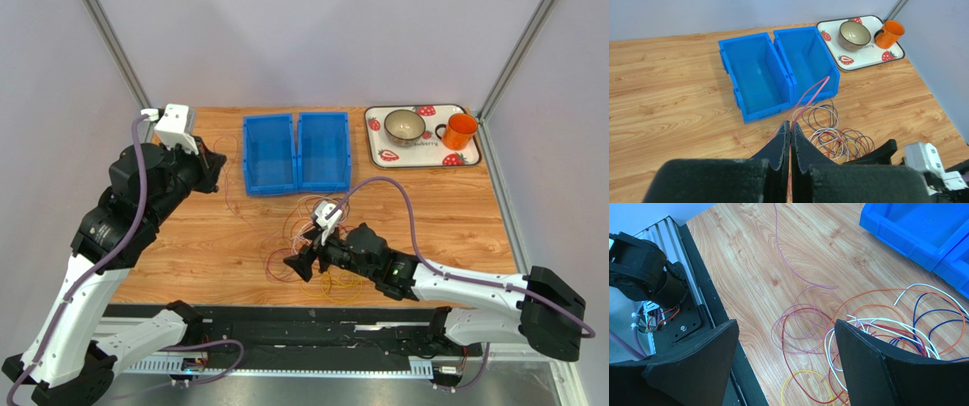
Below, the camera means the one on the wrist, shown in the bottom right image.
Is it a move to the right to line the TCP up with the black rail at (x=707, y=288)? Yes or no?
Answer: No
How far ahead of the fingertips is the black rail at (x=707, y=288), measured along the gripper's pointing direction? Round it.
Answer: 20 cm
